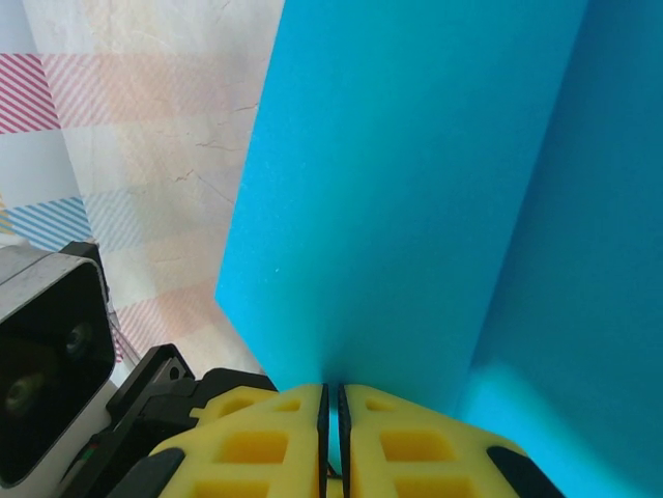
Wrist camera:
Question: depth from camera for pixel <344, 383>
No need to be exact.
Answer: Approx. 93 millimeters

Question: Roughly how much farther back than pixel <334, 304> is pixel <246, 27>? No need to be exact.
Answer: Approx. 47 millimeters

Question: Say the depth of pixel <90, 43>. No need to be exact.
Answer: Approx. 275 millimeters

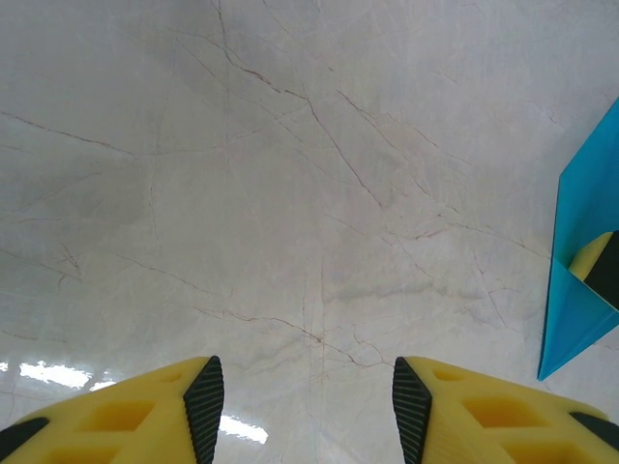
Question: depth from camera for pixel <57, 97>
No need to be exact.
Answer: Approx. 116 millimeters

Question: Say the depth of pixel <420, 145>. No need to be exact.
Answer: Approx. 185 millimeters

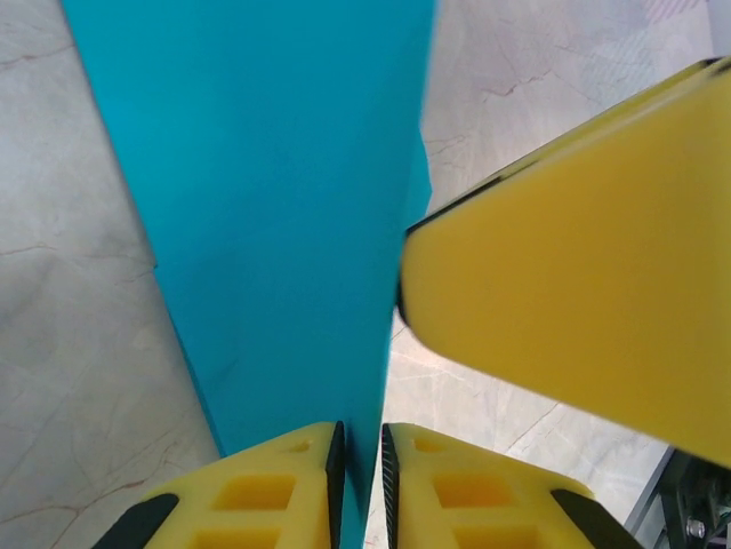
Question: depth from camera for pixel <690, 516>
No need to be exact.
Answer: Approx. 292 millimeters

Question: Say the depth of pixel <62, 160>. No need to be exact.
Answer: Approx. 86 millimeters

